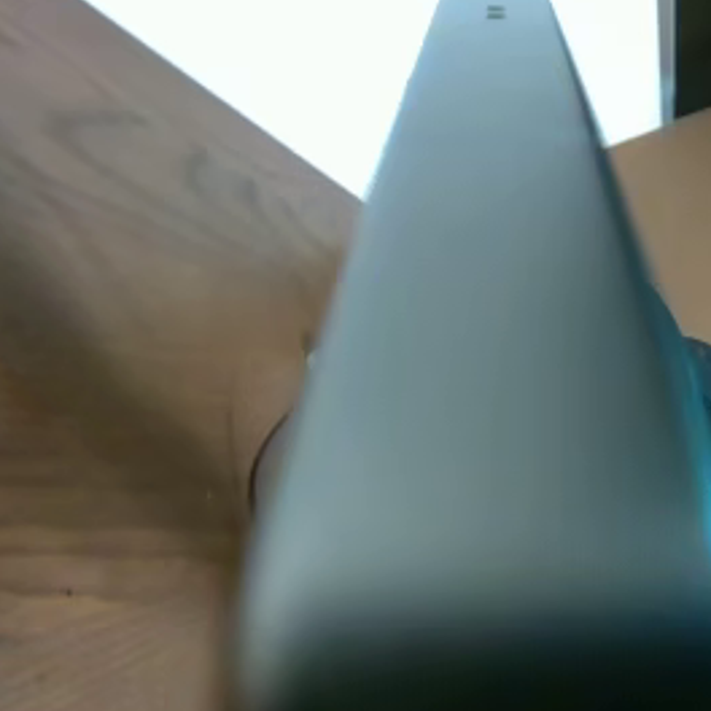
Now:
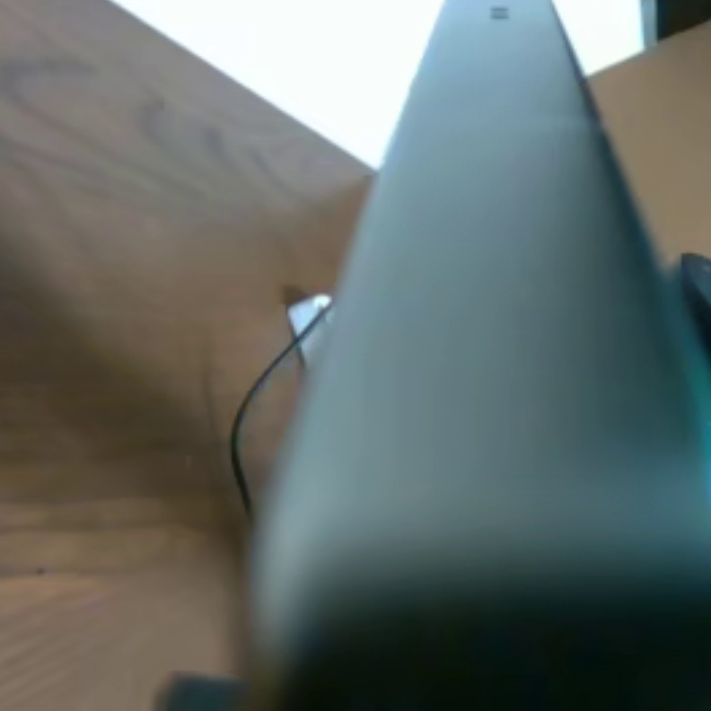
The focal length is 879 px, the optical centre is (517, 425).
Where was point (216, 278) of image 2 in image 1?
[244, 323]
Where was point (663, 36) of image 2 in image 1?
[680, 115]
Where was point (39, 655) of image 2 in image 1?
[61, 674]
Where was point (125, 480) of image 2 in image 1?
[149, 511]
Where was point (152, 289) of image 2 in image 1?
[184, 330]
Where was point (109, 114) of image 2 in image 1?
[155, 164]
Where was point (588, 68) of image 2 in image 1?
[607, 141]
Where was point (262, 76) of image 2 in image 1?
[297, 133]
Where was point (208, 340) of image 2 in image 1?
[233, 382]
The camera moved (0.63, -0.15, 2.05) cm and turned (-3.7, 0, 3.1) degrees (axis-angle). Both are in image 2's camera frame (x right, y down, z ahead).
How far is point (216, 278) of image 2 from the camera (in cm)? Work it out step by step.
Match in image 1: (244, 323)
Lens distortion: small
Without the rotation = (244, 323) rotated by (3.7, 0, -3.1) degrees = (235, 280)
Shift in x = 235 - 216 = 19 px
Pixels from centre = 235 - 517 = -282 px
Depth = (focal length * move right - pixels from centre * move ahead) / shift = (879 * 0.63 - (-282) * 2.05) / 19 = (553.77 - (-578.1)) / 19 = 1131.87 / 19 = 59.6 cm
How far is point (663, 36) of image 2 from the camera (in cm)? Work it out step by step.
Match in image 1: (680, 115)
Lens distortion: small
Without the rotation = (680, 115) rotated by (3.7, 0, -3.1) degrees = (665, 41)
Shift in y = 41 - 36 = 5 px, too small to triangulate
Depth ≈ 104.4 cm
